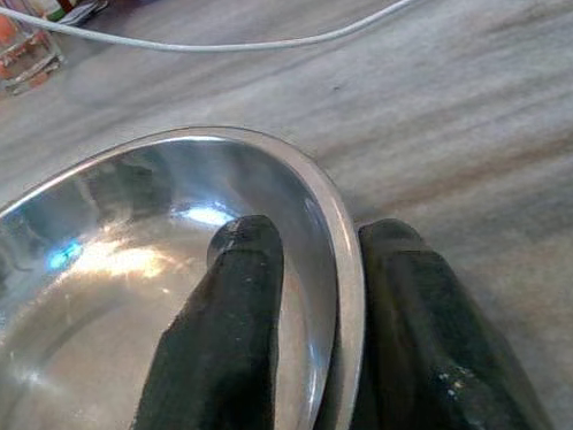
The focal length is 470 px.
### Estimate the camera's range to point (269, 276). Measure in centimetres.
7.7 cm

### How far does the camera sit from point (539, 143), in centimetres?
12.1 cm

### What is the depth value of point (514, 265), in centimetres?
10.0 cm

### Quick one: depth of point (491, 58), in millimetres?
155 mm

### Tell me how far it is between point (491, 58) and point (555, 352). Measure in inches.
4.2 in

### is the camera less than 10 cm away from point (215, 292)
yes

